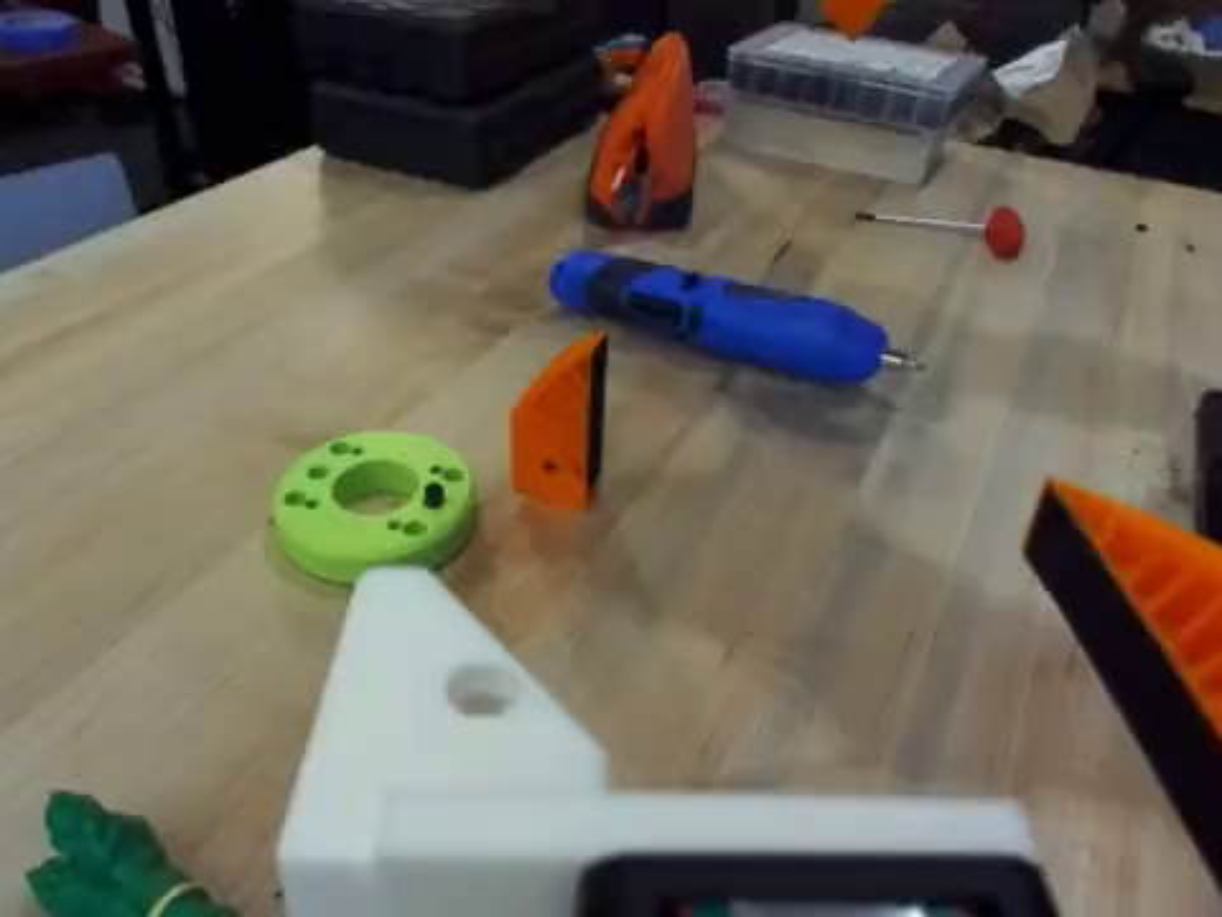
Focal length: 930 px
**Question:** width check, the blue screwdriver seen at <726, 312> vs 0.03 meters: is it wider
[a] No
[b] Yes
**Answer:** [b] Yes

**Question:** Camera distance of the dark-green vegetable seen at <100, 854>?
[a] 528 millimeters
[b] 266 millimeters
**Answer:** [b] 266 millimeters

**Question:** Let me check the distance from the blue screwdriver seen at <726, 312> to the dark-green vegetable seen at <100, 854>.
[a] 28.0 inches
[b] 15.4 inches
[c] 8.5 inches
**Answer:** [b] 15.4 inches

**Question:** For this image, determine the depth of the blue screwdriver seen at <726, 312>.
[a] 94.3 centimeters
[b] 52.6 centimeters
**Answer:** [b] 52.6 centimeters

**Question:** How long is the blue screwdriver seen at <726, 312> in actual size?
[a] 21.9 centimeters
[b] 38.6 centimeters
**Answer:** [a] 21.9 centimeters

